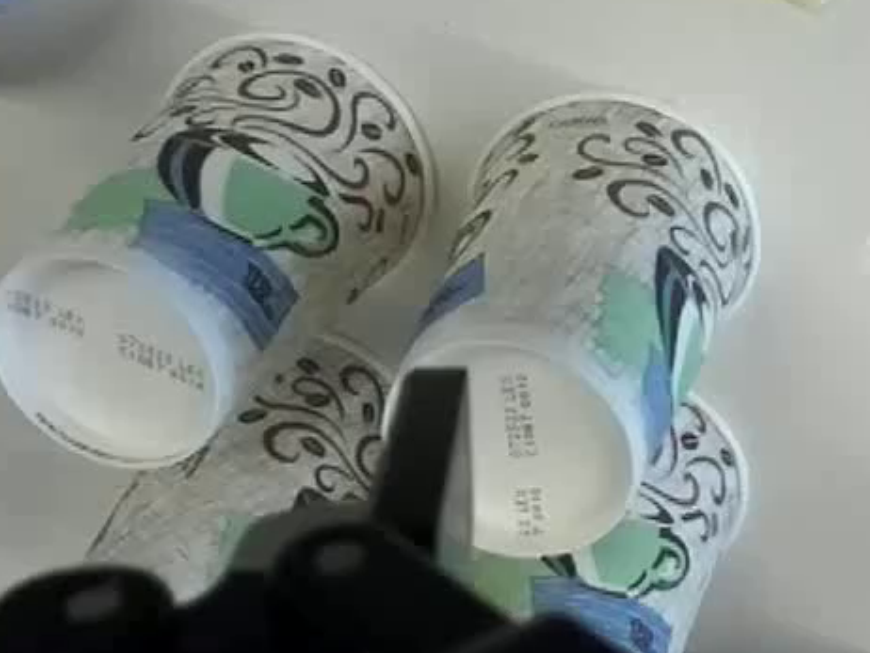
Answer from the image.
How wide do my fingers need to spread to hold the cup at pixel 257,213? ~63 millimetres.
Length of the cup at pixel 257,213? ~132 millimetres.
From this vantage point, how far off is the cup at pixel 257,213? ~340 millimetres.
